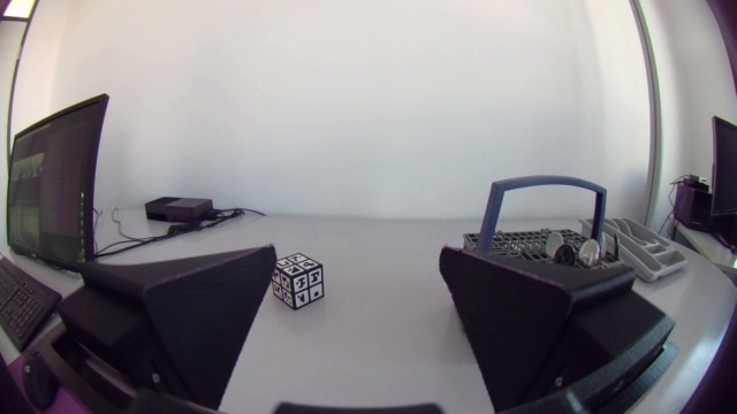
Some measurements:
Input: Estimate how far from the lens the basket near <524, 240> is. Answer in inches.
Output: 12.0
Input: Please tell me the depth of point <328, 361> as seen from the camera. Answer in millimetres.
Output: 256
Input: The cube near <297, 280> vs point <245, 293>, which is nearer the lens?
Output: point <245, 293>
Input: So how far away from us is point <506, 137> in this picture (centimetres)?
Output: 74.9
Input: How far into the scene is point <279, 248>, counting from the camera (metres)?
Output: 0.569
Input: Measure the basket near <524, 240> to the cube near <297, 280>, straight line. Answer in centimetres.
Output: 32.7
